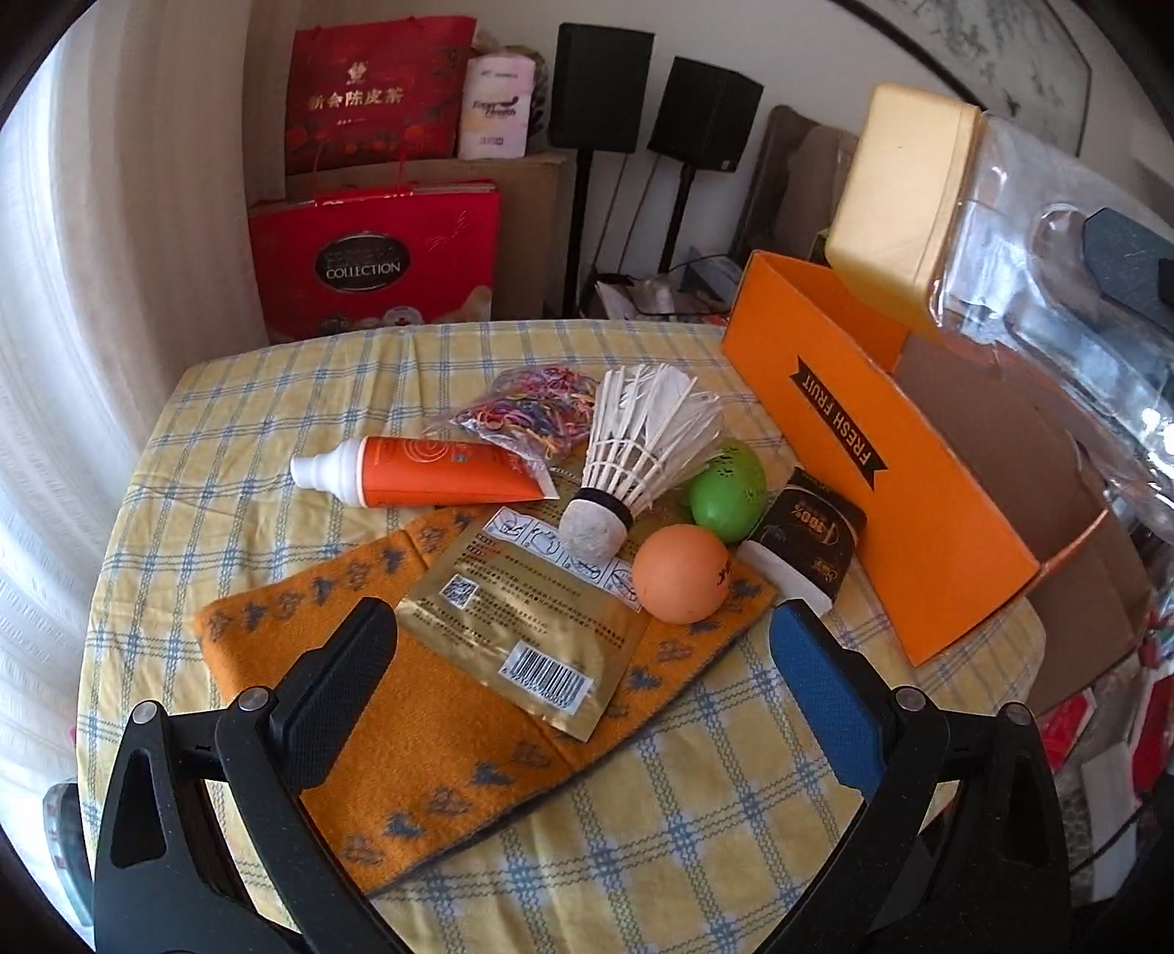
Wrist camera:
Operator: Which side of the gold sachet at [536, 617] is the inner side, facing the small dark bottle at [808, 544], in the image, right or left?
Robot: right
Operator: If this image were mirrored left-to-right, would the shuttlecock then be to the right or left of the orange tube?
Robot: left
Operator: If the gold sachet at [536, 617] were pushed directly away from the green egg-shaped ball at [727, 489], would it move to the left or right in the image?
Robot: left
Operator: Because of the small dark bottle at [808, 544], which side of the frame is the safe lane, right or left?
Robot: left
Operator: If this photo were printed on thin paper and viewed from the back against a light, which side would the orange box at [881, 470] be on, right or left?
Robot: left
